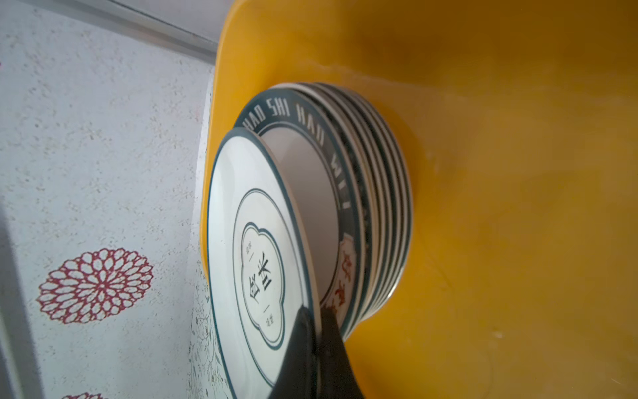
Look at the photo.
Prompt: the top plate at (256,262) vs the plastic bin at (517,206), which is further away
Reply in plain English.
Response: The top plate is further away.

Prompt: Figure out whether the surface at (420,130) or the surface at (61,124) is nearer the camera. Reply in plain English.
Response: The surface at (420,130), by the look of it.

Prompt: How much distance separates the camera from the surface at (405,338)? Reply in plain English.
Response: That's 15.1 centimeters.

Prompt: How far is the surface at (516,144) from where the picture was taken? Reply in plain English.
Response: 10.3 centimeters or so.

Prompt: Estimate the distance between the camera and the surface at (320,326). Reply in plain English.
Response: Depth: 7.9 centimeters.

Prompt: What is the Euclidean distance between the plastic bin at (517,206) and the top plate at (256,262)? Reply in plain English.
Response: 15.1 centimeters or so.

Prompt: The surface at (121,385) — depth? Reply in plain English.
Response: That's 57.6 centimeters.

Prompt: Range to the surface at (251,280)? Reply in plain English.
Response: It's 16.3 centimeters away.

